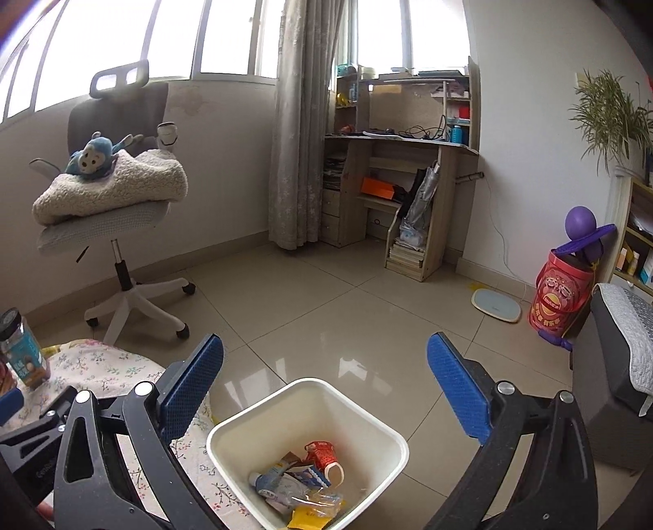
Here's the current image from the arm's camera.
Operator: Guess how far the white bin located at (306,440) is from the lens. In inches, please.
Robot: 16.7 inches.
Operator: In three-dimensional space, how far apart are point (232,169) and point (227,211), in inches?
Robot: 10.0 inches.
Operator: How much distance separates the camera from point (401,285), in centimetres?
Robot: 122.4 centimetres.
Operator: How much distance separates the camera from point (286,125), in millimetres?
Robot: 1163 millimetres.
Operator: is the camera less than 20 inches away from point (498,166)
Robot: No.
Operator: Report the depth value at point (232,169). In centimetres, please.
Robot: 132.1 centimetres.
